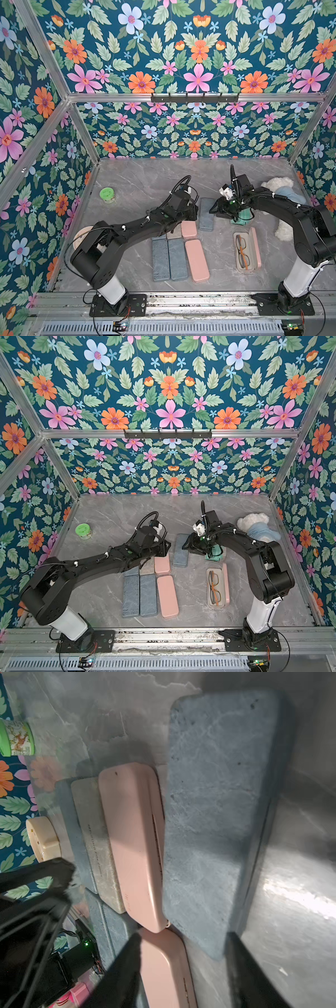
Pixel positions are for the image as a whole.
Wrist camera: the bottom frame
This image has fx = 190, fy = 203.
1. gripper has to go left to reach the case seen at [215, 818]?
no
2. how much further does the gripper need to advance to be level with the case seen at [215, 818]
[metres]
About 0.04 metres.
